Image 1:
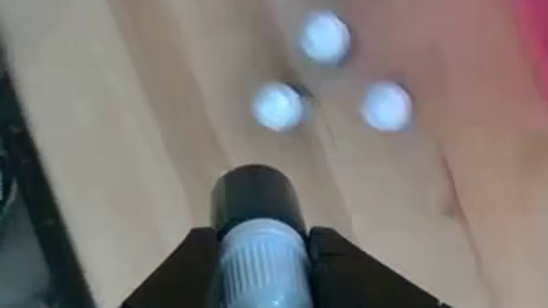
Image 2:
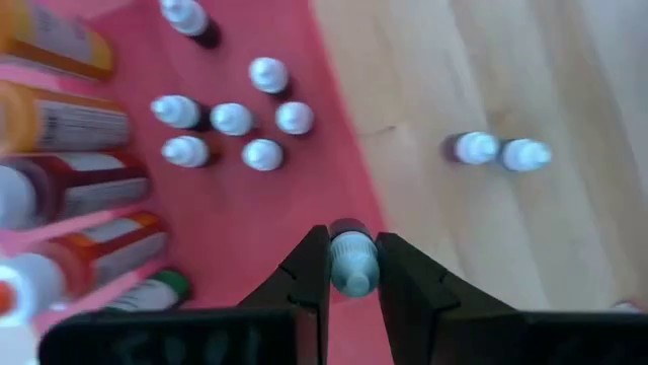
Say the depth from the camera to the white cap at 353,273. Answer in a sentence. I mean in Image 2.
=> Relative to the camera, the white cap at 353,273 sits at a depth of 8.9 cm.
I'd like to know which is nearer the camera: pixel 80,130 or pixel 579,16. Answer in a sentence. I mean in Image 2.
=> Comparing how far pixel 80,130 and pixel 579,16 are from the camera, the nearer is pixel 80,130.
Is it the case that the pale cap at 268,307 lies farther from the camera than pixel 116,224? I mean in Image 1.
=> No.
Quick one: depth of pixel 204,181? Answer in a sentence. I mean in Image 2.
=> In camera coordinates, pixel 204,181 has a depth of 22.1 cm.
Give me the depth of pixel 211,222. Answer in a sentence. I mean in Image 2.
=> Pixel 211,222 lies at roughly 22.4 cm from the camera.
